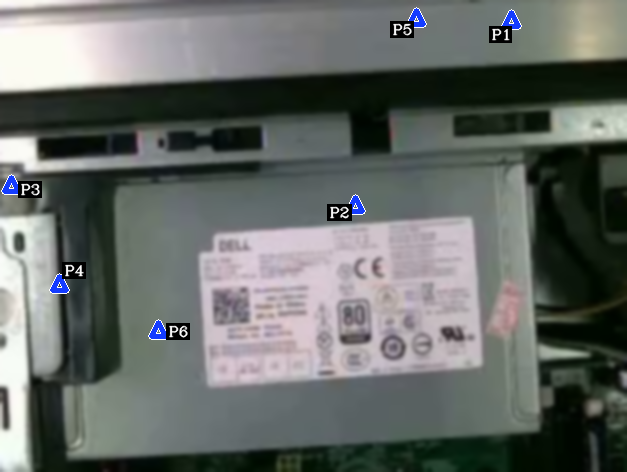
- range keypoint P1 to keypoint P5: 4.6 centimeters
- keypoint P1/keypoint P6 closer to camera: Keypoint P6
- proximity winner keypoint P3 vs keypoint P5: Keypoint P3
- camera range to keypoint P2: 22.5 centimeters
